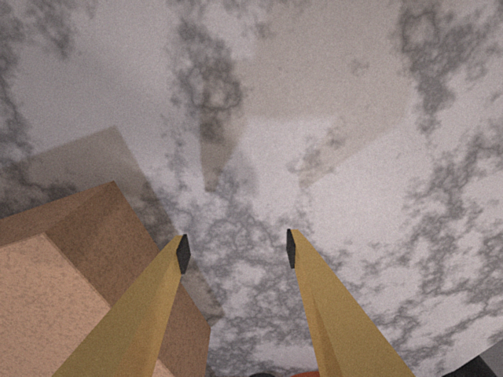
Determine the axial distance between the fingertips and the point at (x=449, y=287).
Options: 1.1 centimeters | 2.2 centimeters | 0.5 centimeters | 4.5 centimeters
4.5 centimeters
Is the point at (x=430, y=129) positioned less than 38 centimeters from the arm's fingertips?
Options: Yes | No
Yes
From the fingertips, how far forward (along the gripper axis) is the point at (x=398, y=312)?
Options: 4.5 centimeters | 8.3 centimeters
4.5 centimeters
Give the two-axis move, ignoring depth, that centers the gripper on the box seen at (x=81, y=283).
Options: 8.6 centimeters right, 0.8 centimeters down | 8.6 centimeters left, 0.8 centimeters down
8.6 centimeters left, 0.8 centimeters down
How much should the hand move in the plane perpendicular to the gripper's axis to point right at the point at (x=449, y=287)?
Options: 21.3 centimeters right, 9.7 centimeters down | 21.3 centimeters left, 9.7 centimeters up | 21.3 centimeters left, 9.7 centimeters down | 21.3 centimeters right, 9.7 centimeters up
21.3 centimeters right, 9.7 centimeters down
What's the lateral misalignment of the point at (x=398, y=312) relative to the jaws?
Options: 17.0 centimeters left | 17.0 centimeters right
17.0 centimeters right
